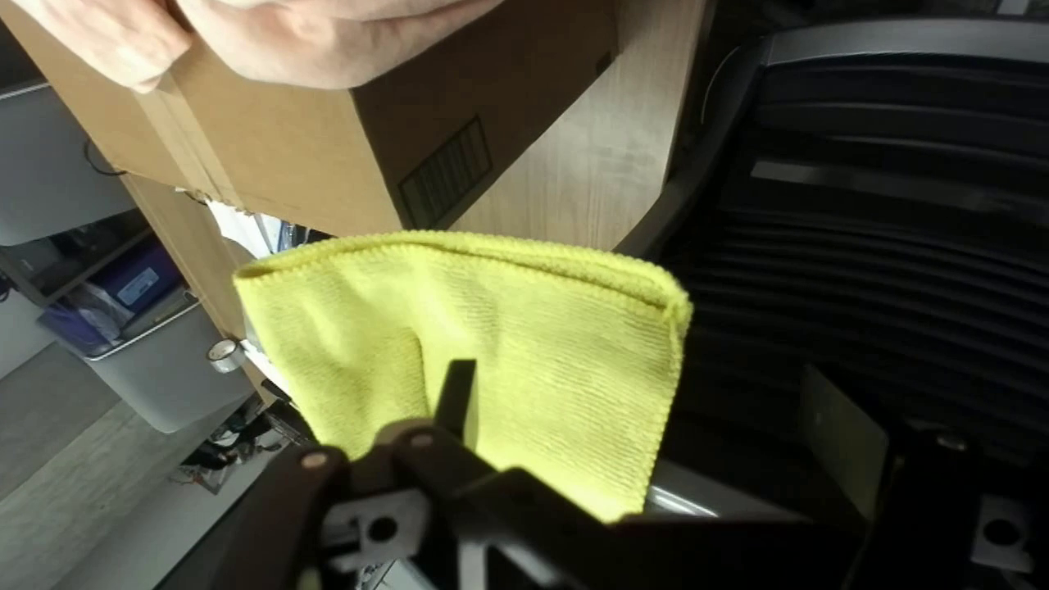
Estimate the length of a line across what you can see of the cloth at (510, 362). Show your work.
Physical size ≈ 14.5 cm
Edge pixels: (240, 296), (671, 402)
Apparent size = √((671 - 240)² + (402 - 296)²) = 444 px
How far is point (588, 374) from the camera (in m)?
0.202
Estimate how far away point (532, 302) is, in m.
0.204
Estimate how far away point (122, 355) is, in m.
1.584
